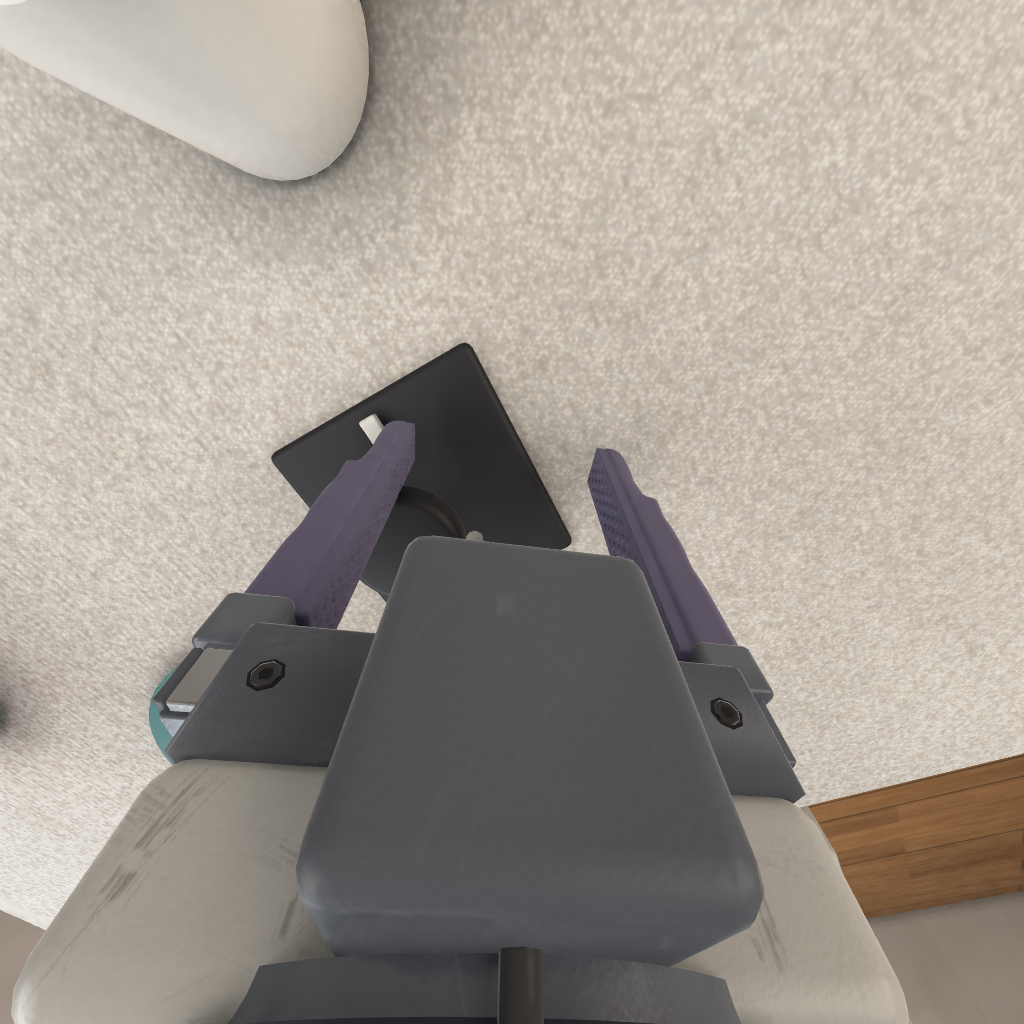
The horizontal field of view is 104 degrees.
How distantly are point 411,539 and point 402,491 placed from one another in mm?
18

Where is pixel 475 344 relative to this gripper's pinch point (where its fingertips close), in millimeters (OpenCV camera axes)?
(-12, -45, -2)

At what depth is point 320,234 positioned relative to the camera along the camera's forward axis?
0.149 metres

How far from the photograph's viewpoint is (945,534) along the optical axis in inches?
7.86

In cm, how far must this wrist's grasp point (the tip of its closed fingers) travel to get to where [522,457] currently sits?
1.7

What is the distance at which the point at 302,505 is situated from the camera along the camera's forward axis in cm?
19.9

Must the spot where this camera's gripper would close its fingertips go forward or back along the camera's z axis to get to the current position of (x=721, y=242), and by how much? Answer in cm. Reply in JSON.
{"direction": "back", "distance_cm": 1.8}

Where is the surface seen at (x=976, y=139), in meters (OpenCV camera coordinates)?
(0.159, -0.127, 0.135)

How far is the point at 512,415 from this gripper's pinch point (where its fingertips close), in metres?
0.022

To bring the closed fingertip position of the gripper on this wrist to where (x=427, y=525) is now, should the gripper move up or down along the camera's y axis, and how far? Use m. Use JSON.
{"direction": "down", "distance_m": 0.030}

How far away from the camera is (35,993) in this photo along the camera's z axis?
0.102 feet

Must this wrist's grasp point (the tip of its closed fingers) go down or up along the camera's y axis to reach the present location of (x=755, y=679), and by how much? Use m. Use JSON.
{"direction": "down", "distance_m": 0.057}

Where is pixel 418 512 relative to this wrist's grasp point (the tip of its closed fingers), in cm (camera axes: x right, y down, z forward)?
(-3.1, 2.5, -2.3)

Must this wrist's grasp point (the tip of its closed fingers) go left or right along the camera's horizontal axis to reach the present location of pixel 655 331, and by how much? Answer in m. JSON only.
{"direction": "right", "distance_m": 0.062}

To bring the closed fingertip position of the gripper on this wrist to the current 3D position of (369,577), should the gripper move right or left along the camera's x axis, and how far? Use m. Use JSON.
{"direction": "left", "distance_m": 0.054}

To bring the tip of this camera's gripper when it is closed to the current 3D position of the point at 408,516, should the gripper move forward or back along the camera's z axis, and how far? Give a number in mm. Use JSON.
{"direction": "back", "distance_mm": 22}

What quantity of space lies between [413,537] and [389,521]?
1.1cm

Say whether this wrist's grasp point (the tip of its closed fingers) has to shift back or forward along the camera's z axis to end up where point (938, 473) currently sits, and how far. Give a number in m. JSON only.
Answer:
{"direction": "forward", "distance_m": 0.019}

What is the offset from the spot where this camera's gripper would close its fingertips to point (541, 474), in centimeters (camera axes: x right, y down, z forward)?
(1.7, 0.7, 2.3)

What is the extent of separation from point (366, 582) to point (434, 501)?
4.5 centimetres
